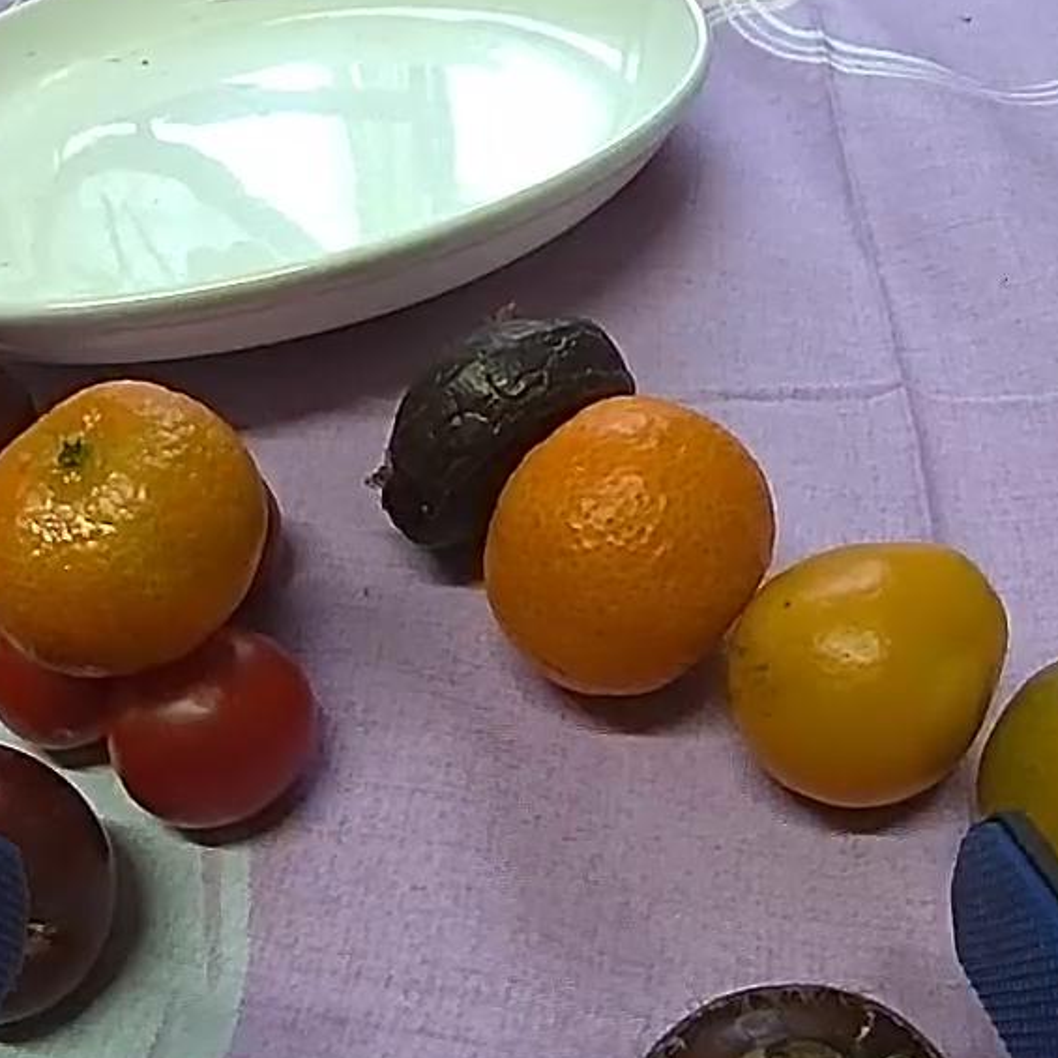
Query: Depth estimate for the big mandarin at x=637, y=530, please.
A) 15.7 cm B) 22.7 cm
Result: A
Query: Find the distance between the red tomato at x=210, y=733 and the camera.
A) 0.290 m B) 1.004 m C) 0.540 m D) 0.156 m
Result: D
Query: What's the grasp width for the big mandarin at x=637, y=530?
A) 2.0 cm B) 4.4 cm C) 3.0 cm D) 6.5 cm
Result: B
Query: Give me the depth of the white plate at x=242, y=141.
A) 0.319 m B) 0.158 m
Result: A
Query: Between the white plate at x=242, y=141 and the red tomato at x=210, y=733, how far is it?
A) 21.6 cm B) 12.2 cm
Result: A
